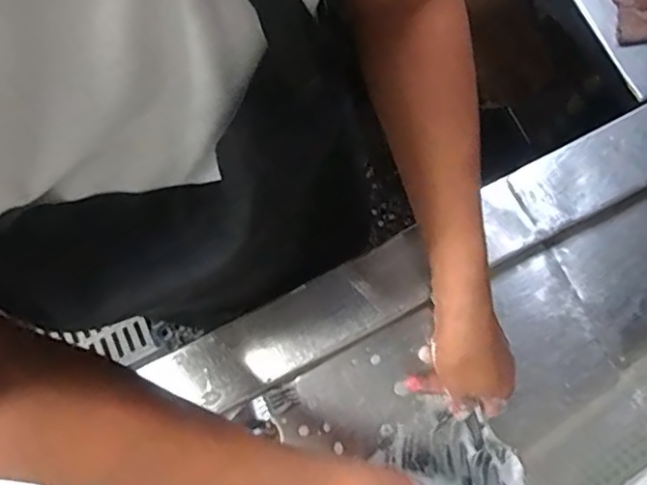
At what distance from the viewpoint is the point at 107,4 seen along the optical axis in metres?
0.211

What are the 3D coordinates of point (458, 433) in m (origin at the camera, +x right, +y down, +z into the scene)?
(0.131, 0.180, 0.548)

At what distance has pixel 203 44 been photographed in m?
0.247

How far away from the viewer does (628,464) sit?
0.542m

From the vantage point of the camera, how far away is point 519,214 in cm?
56.1

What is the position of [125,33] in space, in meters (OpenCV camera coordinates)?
(-0.075, -0.081, 0.223)

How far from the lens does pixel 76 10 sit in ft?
0.681

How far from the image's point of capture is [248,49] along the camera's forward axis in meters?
0.256

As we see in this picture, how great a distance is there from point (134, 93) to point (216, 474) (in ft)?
0.895

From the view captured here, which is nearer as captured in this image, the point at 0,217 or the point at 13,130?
the point at 13,130

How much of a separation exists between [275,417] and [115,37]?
0.429 metres

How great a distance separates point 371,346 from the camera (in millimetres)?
579

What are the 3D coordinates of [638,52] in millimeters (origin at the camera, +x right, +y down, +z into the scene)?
(336, -202, 564)

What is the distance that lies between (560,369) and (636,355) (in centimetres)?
7.5

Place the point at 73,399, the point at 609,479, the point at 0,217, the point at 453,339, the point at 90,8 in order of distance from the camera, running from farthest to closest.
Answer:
the point at 609,479, the point at 453,339, the point at 73,399, the point at 0,217, the point at 90,8

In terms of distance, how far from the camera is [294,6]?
0.255 m

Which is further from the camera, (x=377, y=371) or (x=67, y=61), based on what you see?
(x=377, y=371)

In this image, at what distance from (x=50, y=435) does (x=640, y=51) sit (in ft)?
2.045

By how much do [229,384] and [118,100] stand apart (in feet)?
1.200

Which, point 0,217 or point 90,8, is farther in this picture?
point 0,217

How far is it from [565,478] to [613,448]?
55 mm

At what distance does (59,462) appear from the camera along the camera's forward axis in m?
0.374

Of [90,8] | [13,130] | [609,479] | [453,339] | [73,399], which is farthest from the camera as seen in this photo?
[609,479]
